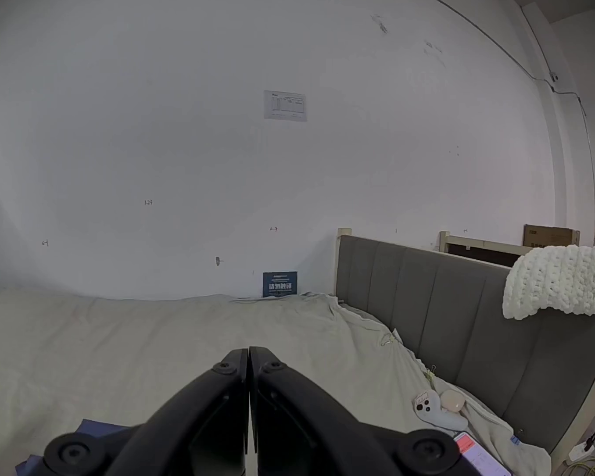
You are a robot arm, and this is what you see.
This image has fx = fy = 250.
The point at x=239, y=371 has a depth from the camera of 82 millimeters.
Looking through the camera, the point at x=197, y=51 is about 1012 millimeters away.
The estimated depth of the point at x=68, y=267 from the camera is 910 millimeters.
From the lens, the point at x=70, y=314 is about 675 millimeters away.
